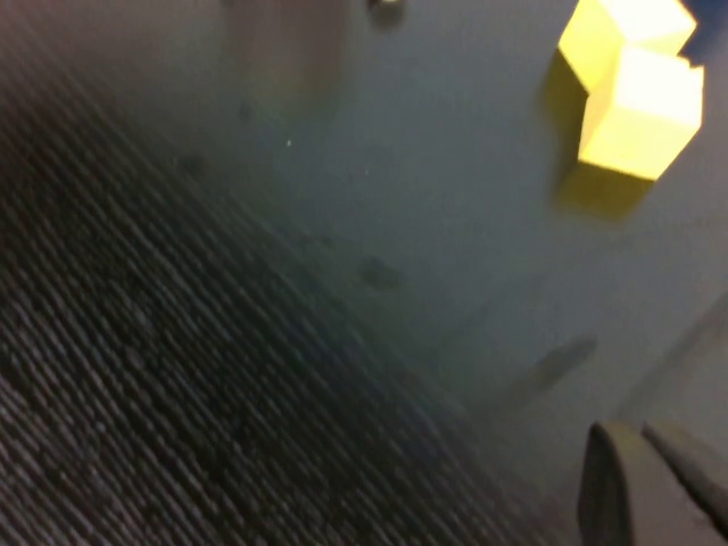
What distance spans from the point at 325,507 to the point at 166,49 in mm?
206

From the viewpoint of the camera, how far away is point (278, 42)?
31.3cm

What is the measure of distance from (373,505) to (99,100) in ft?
0.624

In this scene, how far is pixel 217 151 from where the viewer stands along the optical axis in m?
0.276

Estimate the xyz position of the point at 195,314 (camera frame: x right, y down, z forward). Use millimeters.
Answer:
(-56, 12, 243)

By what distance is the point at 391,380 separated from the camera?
24.4 centimetres

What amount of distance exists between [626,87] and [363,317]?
5.57 inches

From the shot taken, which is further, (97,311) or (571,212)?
(571,212)

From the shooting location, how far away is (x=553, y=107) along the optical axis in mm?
312

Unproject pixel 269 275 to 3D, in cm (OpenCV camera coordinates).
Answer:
(-3.2, -0.2, 25.4)

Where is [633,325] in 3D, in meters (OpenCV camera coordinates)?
(0.109, 0.018, 0.271)

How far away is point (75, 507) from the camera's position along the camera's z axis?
0.211 meters

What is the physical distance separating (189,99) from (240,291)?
0.094 metres

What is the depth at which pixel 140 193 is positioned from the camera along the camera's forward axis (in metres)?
0.262

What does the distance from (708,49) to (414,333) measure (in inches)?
8.87

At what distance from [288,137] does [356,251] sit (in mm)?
60

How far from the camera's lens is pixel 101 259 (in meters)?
0.248

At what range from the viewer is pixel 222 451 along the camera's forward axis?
0.225m

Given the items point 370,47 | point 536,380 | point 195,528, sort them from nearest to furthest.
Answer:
point 195,528 → point 536,380 → point 370,47

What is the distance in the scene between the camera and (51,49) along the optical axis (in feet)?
0.947

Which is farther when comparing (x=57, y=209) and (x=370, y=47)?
(x=370, y=47)

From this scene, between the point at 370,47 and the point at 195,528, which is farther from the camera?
the point at 370,47

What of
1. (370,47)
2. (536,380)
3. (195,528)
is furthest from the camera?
(370,47)
